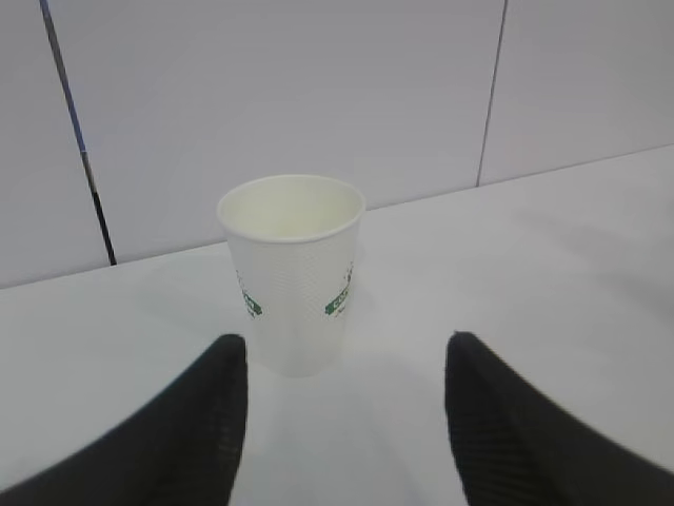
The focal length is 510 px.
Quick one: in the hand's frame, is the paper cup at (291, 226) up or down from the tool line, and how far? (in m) down 0.052m
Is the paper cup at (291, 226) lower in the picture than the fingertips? no
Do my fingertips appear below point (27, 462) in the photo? no
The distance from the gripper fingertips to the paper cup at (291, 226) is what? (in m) 0.266m
